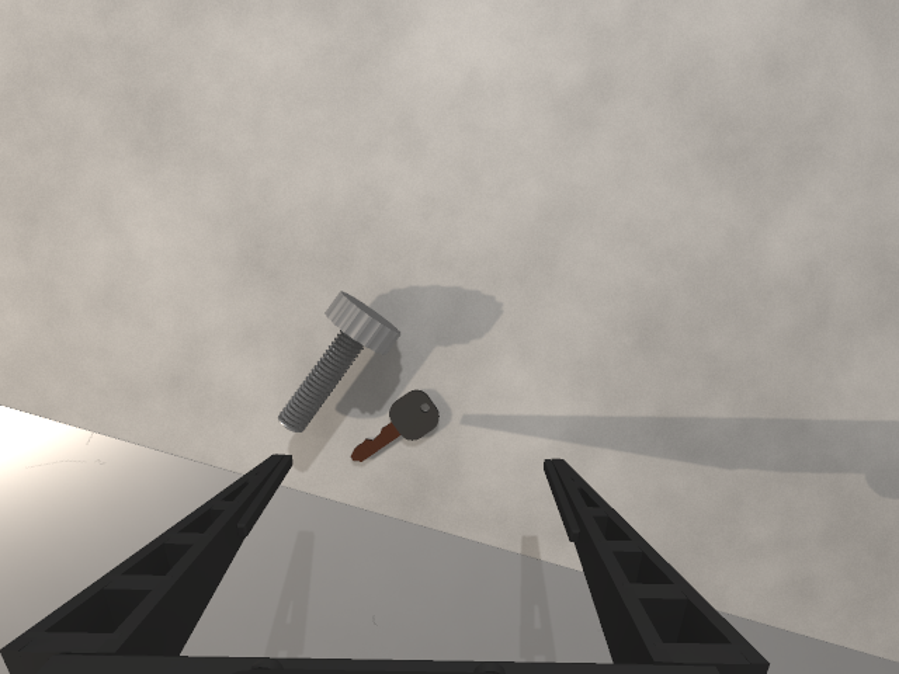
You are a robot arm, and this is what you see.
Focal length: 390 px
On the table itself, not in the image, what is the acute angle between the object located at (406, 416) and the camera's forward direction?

About 56 degrees.

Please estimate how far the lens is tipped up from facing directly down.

About 2 degrees.

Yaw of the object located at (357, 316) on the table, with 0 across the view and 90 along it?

About 54 degrees.

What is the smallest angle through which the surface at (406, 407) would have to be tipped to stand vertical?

About 89 degrees.

